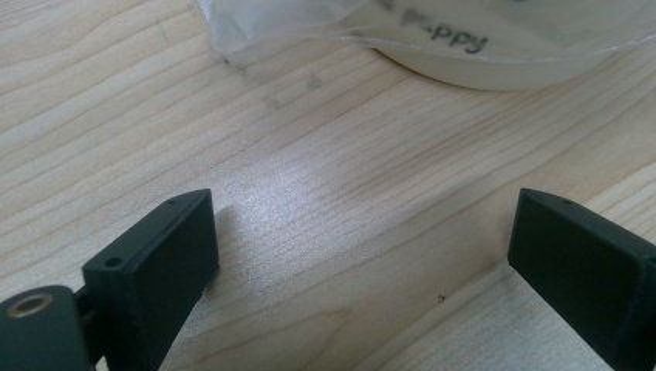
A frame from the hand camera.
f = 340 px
[request] Tell me the distance between the camera and the spot at column 427, row 62.
[reply] 11.4 cm
[request] Depth to the spot at column 61, row 260, please.
[reply] 9.7 cm
[request] What's the spatial distance between the spot at column 427, row 62 and the spot at column 454, row 47?
[reply] 1.4 cm
